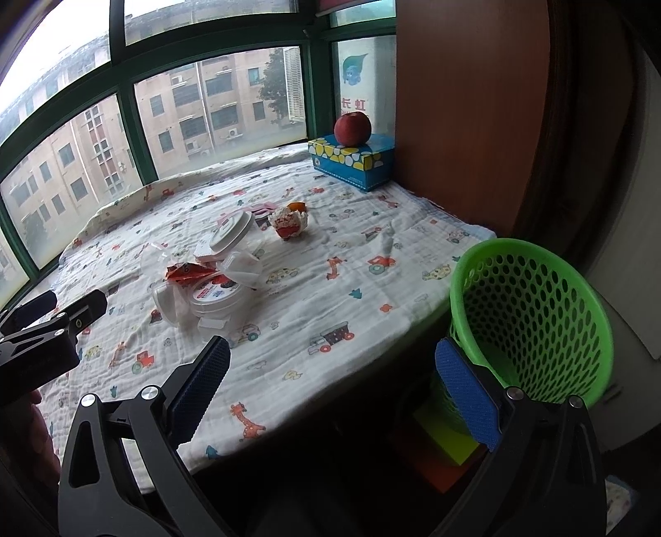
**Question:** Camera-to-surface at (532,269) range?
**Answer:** 31.3 centimeters

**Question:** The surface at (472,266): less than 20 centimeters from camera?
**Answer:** no

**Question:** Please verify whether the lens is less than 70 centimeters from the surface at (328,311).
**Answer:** yes

